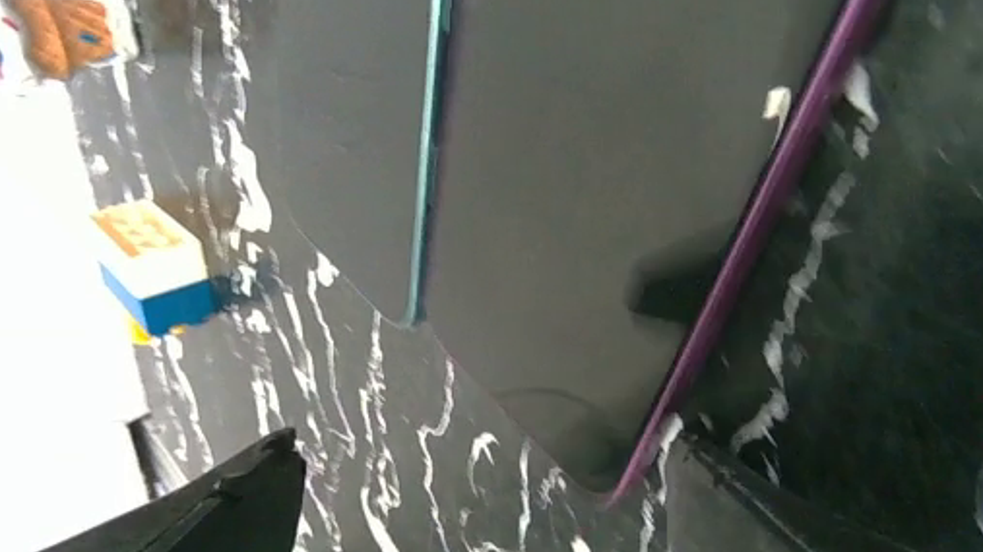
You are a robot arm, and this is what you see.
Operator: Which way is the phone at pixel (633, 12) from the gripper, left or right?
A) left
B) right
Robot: B) right
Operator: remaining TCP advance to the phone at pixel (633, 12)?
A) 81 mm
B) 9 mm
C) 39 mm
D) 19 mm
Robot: C) 39 mm
